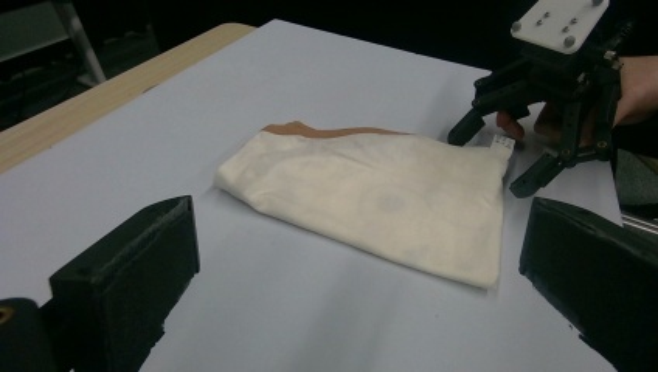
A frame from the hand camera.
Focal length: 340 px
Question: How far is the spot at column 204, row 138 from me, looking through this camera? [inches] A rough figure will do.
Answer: approximately 13 inches

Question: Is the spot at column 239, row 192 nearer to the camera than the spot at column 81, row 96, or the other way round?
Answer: the spot at column 239, row 192

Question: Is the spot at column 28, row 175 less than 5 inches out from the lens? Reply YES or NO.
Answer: NO

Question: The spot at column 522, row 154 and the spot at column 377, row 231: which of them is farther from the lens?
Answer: the spot at column 522, row 154

